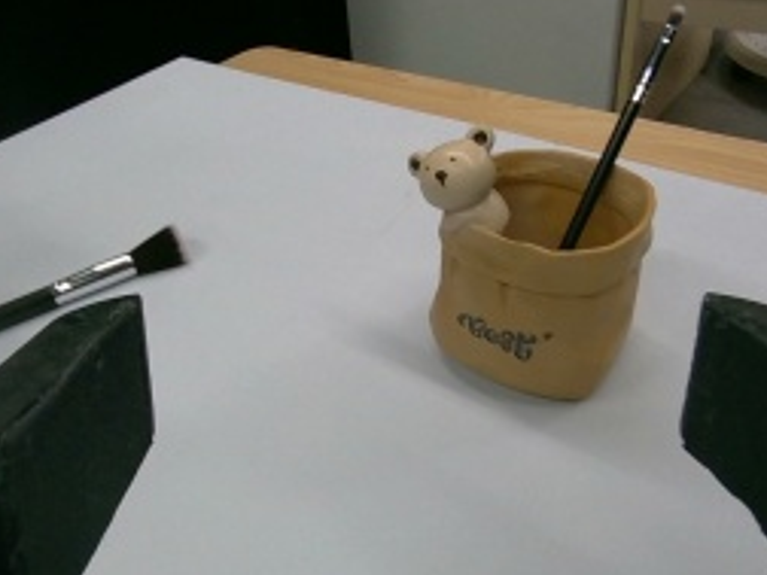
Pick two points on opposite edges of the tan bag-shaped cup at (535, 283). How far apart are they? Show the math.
True size ≈ 9.9 cm
Endpoints: (509, 388), (568, 152)
Apparent size = √((568 − 509)² + (388 − 152)²) = 243 px
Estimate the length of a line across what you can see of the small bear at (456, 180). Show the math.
True size ≈ 2.9 cm
Endpoints: (448, 143), (467, 223)
Apparent size = √((467 − 448)² + (223 − 143)²) = 82 px
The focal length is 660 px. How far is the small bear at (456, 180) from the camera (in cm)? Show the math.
Distance = focal length × true size / apparent size = 660 × 2.9 / 82 = 23.3 cm
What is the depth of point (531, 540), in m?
0.224
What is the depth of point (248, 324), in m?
0.331
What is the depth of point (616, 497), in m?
0.232
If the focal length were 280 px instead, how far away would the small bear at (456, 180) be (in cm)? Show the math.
Distance = focal length × true size / apparent size = 280 × 2.9 / 82 = 9.9 cm
